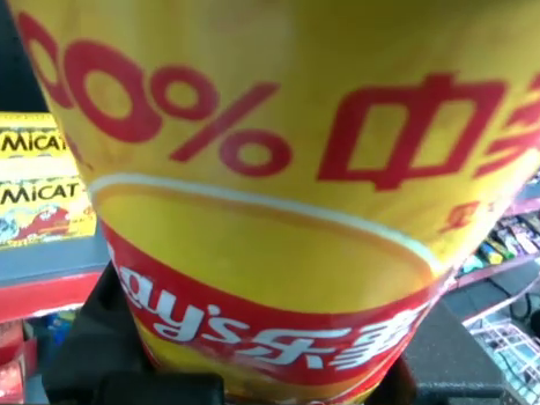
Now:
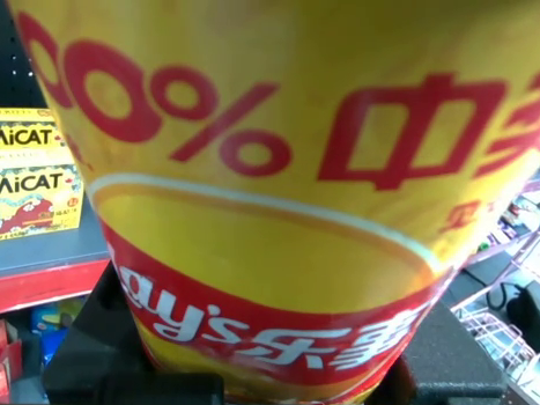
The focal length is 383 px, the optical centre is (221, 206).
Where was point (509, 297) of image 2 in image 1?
[534, 309]
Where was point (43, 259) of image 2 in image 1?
[58, 268]
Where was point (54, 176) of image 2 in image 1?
[71, 186]
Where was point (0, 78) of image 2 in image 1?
[22, 80]
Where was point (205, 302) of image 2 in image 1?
on the gripper
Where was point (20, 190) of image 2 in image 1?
[37, 199]
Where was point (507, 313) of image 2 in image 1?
[531, 324]
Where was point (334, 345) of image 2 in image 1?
on the gripper
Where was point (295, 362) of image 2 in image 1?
on the gripper
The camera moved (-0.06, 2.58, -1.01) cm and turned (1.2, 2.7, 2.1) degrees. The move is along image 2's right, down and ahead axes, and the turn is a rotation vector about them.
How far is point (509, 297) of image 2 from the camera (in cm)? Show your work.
In image 1: (534, 309)
Lens distortion: small
Without the rotation = (534, 309) rotated by (-1.2, -2.7, -2.1) degrees = (510, 303)
Disparity in y = 303 − 297 = 6 px, too small to triangulate
Depth by eye ≈ 198.5 cm
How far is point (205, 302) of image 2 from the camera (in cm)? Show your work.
In image 1: it moves with the camera, so can't triangulate
Depth by eye ≈ 5.8 cm
